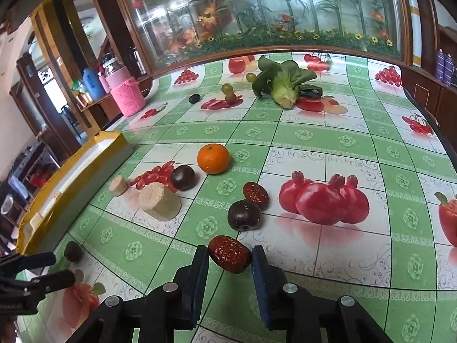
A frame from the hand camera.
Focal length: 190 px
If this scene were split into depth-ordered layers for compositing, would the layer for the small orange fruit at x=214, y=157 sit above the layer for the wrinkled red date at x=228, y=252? no
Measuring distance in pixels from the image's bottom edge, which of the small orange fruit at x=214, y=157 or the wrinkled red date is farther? the small orange fruit
